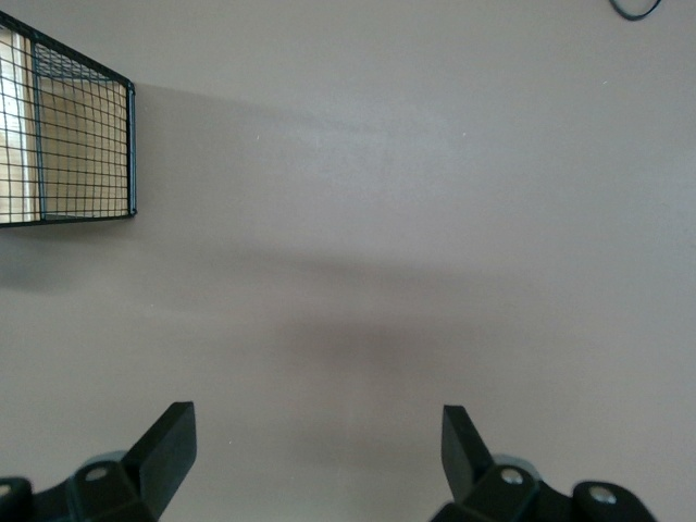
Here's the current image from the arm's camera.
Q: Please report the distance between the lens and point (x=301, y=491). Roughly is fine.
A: Roughly 56 centimeters.
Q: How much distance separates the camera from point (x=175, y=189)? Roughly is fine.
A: Roughly 50 centimeters.
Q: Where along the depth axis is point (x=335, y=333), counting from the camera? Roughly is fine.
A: Roughly 52 centimeters.
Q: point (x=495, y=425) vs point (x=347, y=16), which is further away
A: Point (x=495, y=425).
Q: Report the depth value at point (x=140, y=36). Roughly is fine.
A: Roughly 47 centimeters.
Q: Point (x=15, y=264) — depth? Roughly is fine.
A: Roughly 52 centimeters.
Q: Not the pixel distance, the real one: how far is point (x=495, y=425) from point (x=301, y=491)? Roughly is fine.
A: Roughly 27 centimeters.
